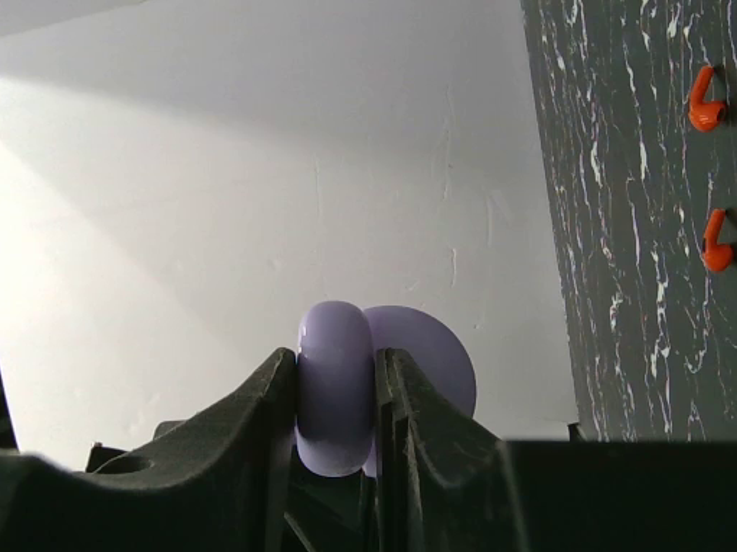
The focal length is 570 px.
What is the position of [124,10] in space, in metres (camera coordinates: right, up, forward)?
(-0.367, 0.399, 0.859)

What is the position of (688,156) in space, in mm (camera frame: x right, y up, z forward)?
(187, 70, 331)

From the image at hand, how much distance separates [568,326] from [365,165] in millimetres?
369

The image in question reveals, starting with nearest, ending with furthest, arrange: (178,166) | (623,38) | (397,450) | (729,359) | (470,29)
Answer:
(397,450) < (729,359) < (623,38) < (470,29) < (178,166)

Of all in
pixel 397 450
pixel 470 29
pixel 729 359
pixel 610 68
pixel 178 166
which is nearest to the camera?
pixel 397 450

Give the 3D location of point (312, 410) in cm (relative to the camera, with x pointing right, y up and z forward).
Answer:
(-1.4, -3.3, 13.9)

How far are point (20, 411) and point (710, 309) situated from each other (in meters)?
1.028

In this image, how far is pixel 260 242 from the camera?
0.872 meters

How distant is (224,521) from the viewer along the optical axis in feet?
0.201

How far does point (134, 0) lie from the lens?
85.5 cm

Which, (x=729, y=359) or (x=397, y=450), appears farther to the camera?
(x=729, y=359)

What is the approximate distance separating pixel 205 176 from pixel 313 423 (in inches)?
31.17

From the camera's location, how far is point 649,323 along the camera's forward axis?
44.1 centimetres

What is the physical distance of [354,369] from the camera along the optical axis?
0.140m

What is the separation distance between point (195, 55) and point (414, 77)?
33.0cm

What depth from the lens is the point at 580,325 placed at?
698mm

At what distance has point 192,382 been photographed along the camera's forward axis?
908 millimetres

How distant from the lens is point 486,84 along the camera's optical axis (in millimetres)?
808

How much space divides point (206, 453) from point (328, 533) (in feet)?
0.445

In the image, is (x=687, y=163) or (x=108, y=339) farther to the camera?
(x=108, y=339)

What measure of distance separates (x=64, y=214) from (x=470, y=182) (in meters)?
0.640

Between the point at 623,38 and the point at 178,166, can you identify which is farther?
the point at 178,166

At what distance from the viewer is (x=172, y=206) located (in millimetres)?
882
